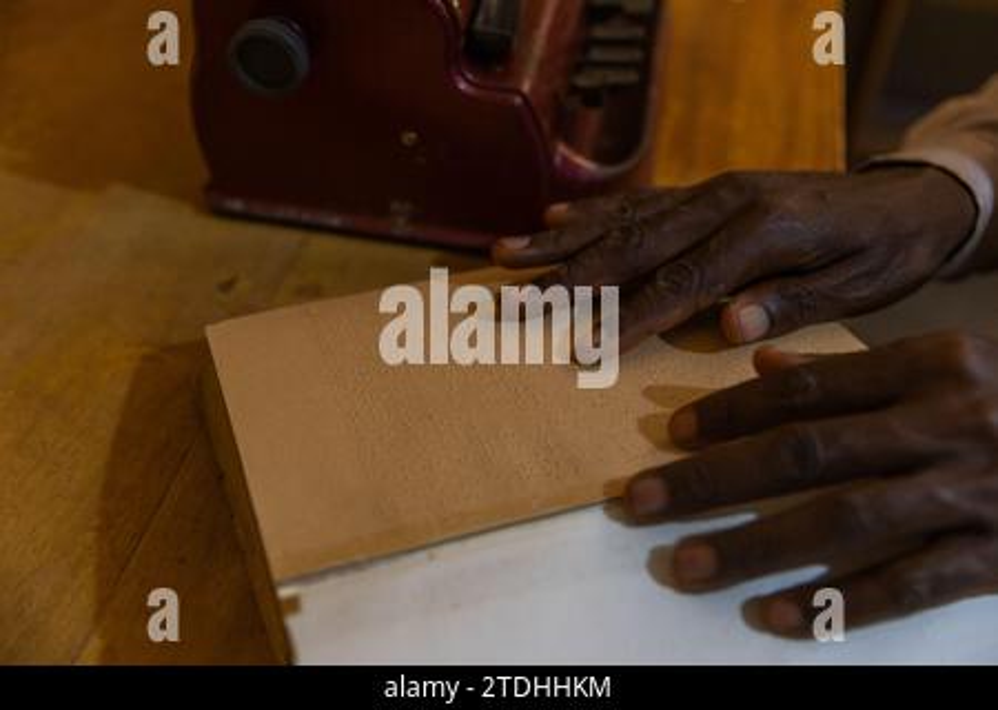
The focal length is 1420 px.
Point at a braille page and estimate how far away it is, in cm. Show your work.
Pixel: (440, 429)
Opposite edges: (236, 442), (857, 345)
Span in pixels = sqrt((857 - 236)^2 + (442 - 345)^2) = 629 px
True span: about 25.5 cm
Distance from the camera = focal length * true span / span in pixels = 1420 * 25.5 / 629 = 57.6 cm
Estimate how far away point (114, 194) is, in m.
0.757
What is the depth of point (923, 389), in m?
0.559
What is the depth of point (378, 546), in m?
0.532
